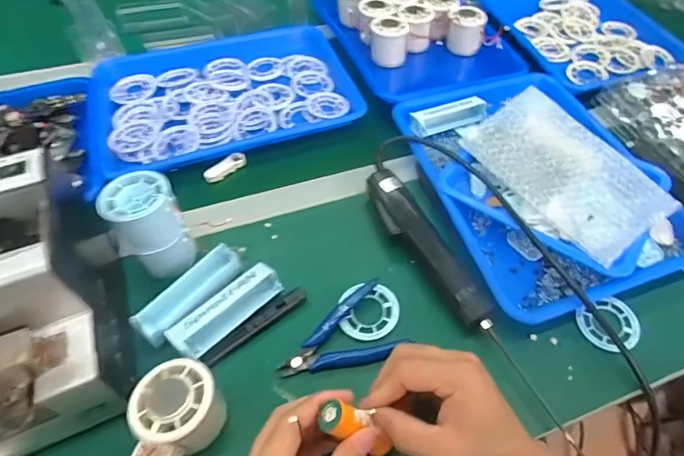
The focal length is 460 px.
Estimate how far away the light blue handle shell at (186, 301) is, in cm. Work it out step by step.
Edge pixels: (141, 335), (236, 251)
True span ≈ 12.0 cm
Span in the image = √((236 − 141)² + (335 − 251)²) = 127 px
Distance from the camera = focal length × true span / span in the image = 460 × 12.0 / 127 = 43.5 cm
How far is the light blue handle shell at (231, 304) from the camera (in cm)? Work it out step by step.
Edge pixels: (174, 348), (276, 272)
True span ≈ 11.9 cm
Span in the image = √((276 − 174)² + (348 − 272)²) = 127 px
Distance from the camera = focal length × true span / span in the image = 460 × 11.9 / 127 = 43.1 cm
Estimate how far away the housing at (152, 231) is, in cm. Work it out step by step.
Edge pixels: (125, 174), (169, 278)
True span ≈ 10.8 cm
Span in the image = √((169 − 125)² + (278 − 174)²) = 113 px
Distance from the camera = focal length × true span / span in the image = 460 × 10.8 / 113 = 44.0 cm
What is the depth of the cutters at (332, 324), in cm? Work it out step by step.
Edge pixels: (282, 377), (387, 288)
True span ≈ 12.5 cm
Span in the image = √((387 − 282)² + (377 − 288)²) = 138 px
Distance from the camera = focal length × true span / span in the image = 460 × 12.5 / 138 = 41.7 cm
